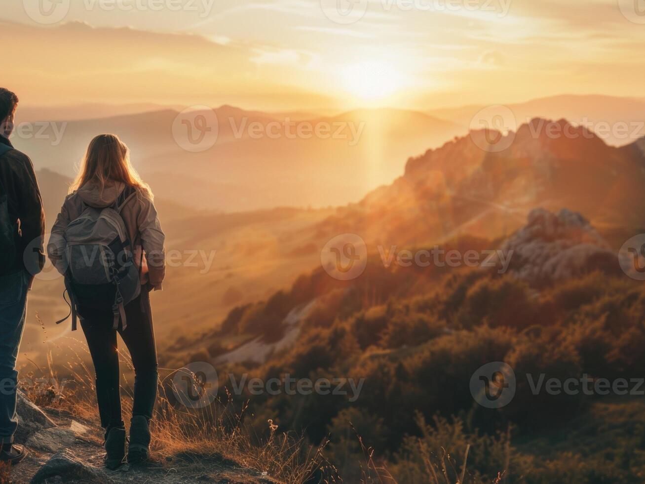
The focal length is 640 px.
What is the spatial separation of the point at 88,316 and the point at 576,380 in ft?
43.3

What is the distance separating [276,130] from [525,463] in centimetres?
996

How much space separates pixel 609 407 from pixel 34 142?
38.7ft

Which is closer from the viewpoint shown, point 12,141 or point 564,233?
point 12,141

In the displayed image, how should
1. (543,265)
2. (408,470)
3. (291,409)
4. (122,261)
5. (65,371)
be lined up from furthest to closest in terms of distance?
(543,265) → (65,371) → (291,409) → (408,470) → (122,261)

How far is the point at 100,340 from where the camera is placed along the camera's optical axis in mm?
3619

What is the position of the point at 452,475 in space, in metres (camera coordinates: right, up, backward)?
(2.00, -3.61, -9.94)

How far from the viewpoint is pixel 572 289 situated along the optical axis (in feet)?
74.6

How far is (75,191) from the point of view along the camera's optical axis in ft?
11.5

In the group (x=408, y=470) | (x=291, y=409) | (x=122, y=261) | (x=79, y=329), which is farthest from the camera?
(x=291, y=409)

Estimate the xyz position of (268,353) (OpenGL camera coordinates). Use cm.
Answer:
(-295, -611, -3484)

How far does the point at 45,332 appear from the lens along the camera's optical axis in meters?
5.34

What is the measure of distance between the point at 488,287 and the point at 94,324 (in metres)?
22.0

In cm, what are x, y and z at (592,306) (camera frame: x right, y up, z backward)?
(845, -202, -2026)

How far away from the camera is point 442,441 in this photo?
36.8 ft

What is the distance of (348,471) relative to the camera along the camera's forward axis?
9.16m

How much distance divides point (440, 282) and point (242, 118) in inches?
684

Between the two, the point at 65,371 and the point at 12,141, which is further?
the point at 65,371

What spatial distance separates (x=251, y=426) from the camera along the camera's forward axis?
1308cm

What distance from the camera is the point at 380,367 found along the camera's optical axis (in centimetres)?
1748

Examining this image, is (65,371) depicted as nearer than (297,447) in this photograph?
No

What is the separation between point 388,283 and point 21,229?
34630 mm

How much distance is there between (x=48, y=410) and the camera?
205 inches
